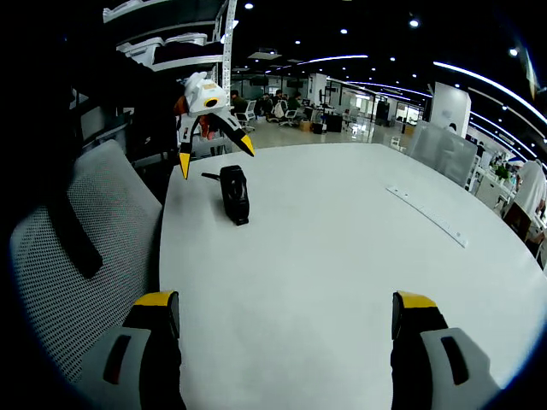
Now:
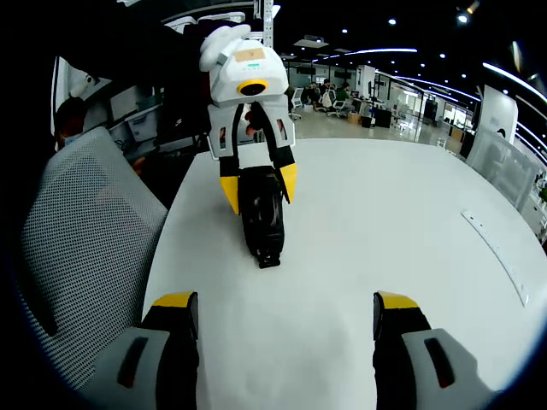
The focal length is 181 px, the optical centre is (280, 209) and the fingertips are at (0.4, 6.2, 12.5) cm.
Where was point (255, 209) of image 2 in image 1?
[232, 186]
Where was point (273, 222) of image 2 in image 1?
[242, 196]
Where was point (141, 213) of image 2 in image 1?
[145, 207]
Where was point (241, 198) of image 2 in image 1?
[223, 184]
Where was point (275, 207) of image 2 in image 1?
[243, 187]
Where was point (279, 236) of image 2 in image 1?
[246, 205]
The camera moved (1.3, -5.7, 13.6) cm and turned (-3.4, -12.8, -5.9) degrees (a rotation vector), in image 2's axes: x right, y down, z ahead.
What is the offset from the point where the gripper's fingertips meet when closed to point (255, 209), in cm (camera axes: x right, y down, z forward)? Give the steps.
Match in image 1: (232, 186)
Lens distortion: too large to triangulate
Depth ~ 18.1 cm
Right of the camera = (x - centre x) * depth / focal length = (255 - 280) * 18.1 / 181 = -2.5 cm
Down from the camera = (y - centre y) * depth / focal length = (209 - 209) * 18.1 / 181 = 0.0 cm
From the fingertips = (right, down, depth) - fingertips = (-2.5, 0.0, 18.1) - (0.4, 6.2, 12.5) = (-2.9, -6.2, 5.6) cm
Between the fingers? no
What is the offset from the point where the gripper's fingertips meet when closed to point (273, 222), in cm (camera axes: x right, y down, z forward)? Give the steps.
Match in image 1: (242, 196)
Lens distortion: small
Without the rotation = (242, 196) rotated by (3.4, 12.8, 5.9) degrees = (285, 184)
Shift in y = 184 - 222 = -38 px
Pixels from centre = 184 - 209 = -25 px
Depth = (focal length * move down - pixels from centre * move ahead) / shift = (181 * (-5.7) - (-25) * 13.6) / (-38) = (-1031.7 - (-340)) / (-38) = -691.7 / (-38) = 18.2 cm
Right of the camera = (x - centre x) * depth / focal length = (273 - 280) * 18.2 / 181 = -0.7 cm
Down from the camera = (y - centre y) * depth / focal length = (222 - 209) * 18.2 / 181 = 1.3 cm
From the fingertips = (right, down, depth) - fingertips = (-0.7, 1.3, 18.2) - (0.4, 6.2, 12.5) = (-1.1, -4.9, 5.7) cm
Between the fingers? no
